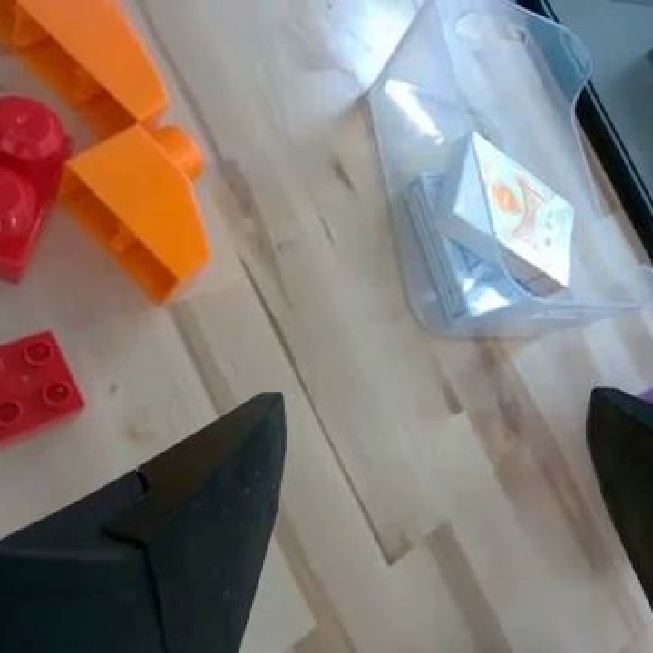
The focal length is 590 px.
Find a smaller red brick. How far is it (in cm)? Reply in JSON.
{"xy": [19, 385], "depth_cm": 20.4}
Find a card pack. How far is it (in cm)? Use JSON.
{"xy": [516, 216], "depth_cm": 35.6}
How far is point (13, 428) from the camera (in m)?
0.199
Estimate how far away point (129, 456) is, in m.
0.234
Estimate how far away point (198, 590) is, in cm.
7.0
